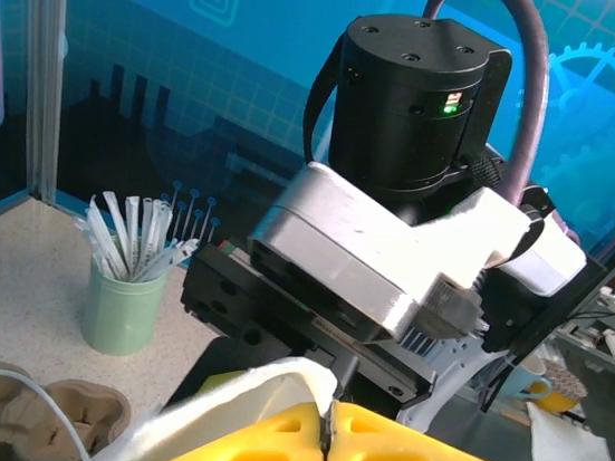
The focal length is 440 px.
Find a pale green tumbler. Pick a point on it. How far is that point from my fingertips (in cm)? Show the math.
Where the fingertips would meet: at (326, 426), depth: about 9.3 cm
Pale green tumbler: at (121, 309), depth: about 60.7 cm
Ahead = object depth - fingertip depth = 60.7 - 9.3 = 51.4 cm
Right of the fingertips: about -28.1 cm
Down from the fingertips: about 2.5 cm
Straight-line distance = sqrt(ahead^2 + right^2 + down^2) = sqrt(51.4^2 + (-28.1)^2 + 2.5^2) = 58.6 cm
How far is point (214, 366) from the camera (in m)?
0.138
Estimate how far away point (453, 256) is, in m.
0.106
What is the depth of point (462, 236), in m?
0.109
